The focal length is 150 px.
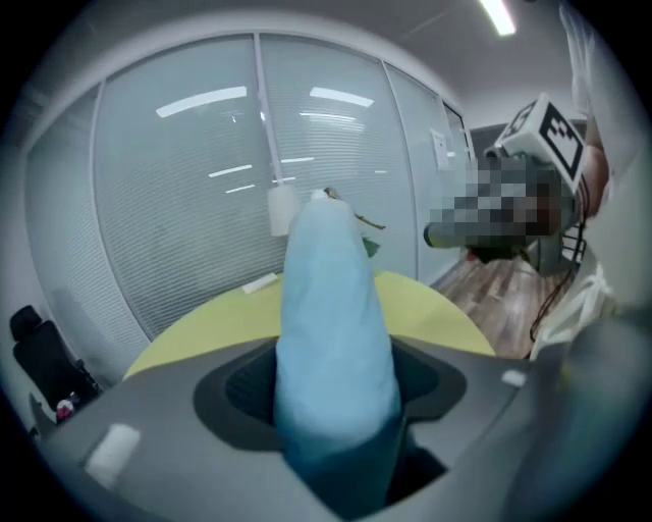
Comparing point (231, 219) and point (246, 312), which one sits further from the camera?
point (231, 219)

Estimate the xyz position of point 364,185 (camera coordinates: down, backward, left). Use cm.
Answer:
(-51.4, -96.9, -23.8)

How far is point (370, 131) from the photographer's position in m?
0.896

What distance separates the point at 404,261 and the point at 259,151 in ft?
4.497

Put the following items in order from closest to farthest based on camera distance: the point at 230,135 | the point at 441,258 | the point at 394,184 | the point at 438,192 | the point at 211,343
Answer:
1. the point at 211,343
2. the point at 230,135
3. the point at 394,184
4. the point at 438,192
5. the point at 441,258

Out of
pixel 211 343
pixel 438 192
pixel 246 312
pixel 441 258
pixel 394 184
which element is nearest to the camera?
pixel 211 343

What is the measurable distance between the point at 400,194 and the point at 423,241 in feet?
1.840

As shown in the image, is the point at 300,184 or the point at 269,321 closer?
the point at 269,321

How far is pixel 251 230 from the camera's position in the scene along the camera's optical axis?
0.737 m

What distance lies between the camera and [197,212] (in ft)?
1.960

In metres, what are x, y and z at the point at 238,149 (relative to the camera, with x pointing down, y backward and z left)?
(-0.564, -0.612, 0.457)

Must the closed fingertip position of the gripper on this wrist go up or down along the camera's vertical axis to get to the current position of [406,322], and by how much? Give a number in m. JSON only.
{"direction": "down", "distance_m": 0.085}

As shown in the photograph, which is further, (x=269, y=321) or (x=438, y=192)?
(x=438, y=192)

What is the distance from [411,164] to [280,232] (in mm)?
1295

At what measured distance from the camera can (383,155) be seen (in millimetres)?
988

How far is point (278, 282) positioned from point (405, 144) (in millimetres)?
1473

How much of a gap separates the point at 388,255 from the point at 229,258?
1112 millimetres

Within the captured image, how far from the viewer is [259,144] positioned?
647 millimetres

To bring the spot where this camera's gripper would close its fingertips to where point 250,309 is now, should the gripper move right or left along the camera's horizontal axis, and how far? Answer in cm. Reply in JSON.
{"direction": "left", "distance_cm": 28.4}

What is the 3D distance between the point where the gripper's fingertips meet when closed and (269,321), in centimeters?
36.9

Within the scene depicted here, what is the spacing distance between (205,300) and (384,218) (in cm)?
128.6

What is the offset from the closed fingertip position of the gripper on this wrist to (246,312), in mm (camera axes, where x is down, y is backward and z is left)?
(124, -364, 292)

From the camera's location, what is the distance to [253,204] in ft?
2.341

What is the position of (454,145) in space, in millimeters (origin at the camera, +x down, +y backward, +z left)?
(-1598, -1461, -1738)

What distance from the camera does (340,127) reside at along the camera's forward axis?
2.642 ft

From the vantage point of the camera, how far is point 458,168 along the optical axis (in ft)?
5.161

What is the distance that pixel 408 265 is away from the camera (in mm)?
1352
